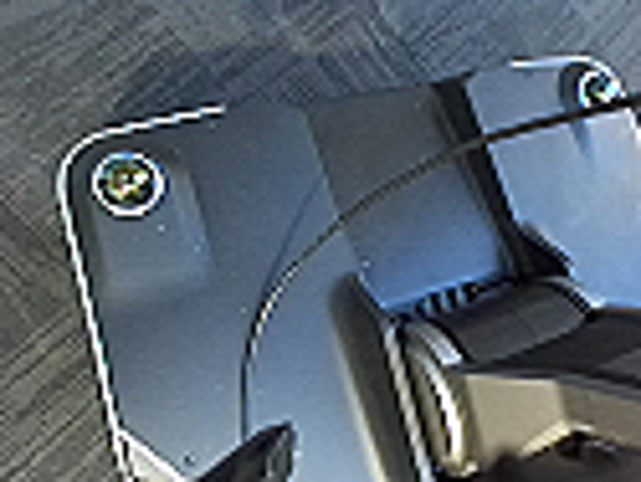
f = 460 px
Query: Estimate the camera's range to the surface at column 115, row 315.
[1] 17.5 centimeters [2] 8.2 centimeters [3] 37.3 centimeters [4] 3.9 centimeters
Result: 3
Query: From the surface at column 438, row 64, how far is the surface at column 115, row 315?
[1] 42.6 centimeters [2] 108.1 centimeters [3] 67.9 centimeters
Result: 3
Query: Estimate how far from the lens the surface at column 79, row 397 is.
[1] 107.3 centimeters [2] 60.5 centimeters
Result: 2
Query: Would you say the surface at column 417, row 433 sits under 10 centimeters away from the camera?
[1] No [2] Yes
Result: 1
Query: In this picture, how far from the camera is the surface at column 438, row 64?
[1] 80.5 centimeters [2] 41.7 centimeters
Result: 1
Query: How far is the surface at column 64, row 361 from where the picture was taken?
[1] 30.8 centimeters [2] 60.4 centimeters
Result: 2
